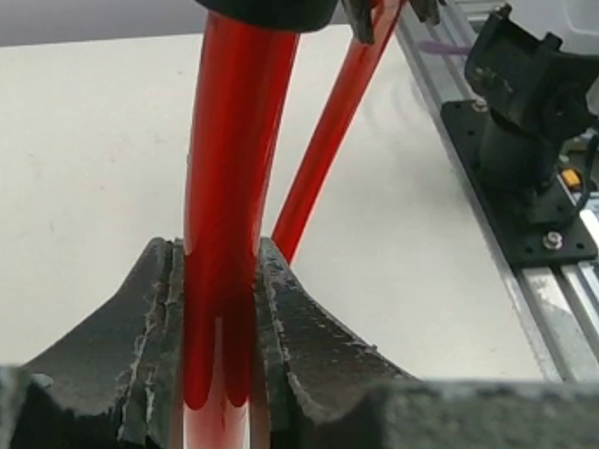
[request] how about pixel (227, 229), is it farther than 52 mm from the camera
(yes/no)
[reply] Yes
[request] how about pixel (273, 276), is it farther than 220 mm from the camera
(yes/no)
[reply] No
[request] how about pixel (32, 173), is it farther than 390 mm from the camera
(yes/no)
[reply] Yes
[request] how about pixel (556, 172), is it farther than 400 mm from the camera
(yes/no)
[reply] Yes
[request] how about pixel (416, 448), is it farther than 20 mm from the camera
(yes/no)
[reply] Yes
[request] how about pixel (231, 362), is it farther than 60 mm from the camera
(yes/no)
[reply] Yes
